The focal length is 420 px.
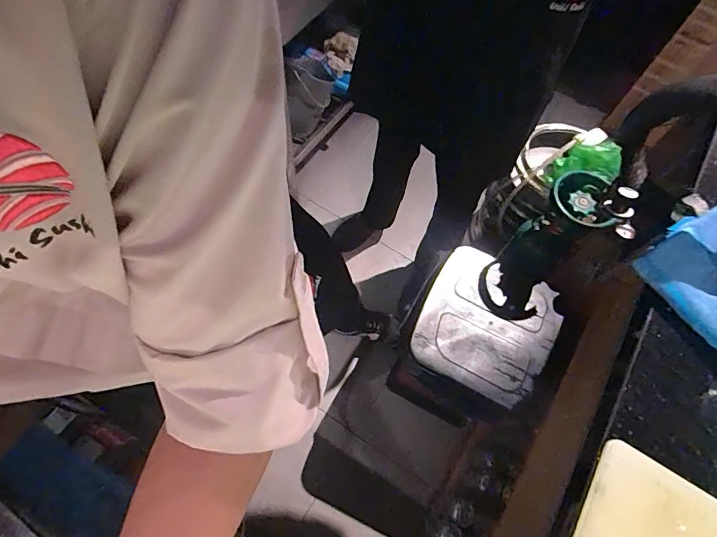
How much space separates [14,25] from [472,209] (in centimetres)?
113.9

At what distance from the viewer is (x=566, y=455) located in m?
1.018

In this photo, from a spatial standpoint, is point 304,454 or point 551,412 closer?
point 551,412

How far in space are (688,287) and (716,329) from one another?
0.201ft

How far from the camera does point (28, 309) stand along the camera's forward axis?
24.1 cm

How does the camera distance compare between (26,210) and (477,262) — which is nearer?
(26,210)

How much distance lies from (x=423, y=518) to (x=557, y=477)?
0.350 meters

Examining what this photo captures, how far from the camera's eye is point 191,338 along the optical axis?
0.678 ft

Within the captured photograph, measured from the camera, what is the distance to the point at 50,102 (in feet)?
0.392

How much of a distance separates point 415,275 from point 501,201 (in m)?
0.382

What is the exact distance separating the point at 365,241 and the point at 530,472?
845 millimetres

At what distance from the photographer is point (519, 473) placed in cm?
105.5

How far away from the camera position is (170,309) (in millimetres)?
196

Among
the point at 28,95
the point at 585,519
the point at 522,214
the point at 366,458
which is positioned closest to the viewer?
the point at 28,95

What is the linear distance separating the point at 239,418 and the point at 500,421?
3.456 feet

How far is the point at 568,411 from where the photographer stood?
104.4 centimetres

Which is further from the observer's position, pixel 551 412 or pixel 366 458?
pixel 366 458

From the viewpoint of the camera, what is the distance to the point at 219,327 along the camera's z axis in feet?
0.665

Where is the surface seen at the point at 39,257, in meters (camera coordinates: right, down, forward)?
(-0.124, -0.004, 0.164)

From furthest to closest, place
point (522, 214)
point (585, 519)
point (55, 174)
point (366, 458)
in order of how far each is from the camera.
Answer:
1. point (366, 458)
2. point (522, 214)
3. point (585, 519)
4. point (55, 174)

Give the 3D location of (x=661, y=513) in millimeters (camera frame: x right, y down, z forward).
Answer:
(338, 273, 468)

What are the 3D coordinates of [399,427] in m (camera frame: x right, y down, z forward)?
(0.117, 0.453, 1.201)

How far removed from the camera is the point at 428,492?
1.117m
